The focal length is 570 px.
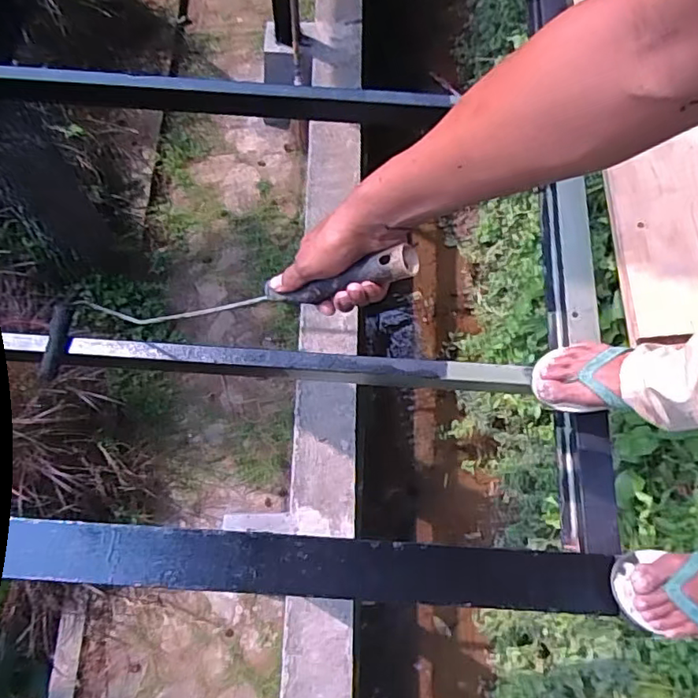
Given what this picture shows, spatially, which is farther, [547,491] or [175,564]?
[547,491]

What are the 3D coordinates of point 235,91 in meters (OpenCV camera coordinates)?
(-0.203, -0.459, 1.020)

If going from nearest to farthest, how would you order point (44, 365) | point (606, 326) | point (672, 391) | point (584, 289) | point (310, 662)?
point (672, 391) → point (44, 365) → point (584, 289) → point (606, 326) → point (310, 662)

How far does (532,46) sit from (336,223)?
208mm

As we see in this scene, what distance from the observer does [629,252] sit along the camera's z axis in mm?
891

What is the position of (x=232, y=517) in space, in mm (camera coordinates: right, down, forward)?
(-546, 790, 2685)

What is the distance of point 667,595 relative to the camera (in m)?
0.712

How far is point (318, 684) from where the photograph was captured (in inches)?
98.35

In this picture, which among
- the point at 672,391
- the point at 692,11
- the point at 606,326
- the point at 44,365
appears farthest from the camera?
the point at 606,326

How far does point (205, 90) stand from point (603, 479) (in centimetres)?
92.8

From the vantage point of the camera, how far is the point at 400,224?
1.569 ft

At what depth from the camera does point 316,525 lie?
2.692 meters

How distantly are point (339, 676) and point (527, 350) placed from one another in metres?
1.660

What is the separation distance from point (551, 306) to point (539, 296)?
56.94 inches

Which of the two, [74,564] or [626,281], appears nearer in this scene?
[74,564]

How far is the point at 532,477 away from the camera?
2.710 metres

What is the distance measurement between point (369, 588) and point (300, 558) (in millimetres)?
100

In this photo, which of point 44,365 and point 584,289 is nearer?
point 44,365

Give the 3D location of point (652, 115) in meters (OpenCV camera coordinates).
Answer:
(0.164, -0.126, 0.308)

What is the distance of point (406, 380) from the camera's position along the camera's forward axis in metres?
0.861

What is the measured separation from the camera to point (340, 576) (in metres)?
0.763

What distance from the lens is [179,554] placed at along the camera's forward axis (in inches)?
30.13

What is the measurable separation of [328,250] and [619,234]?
2.007ft
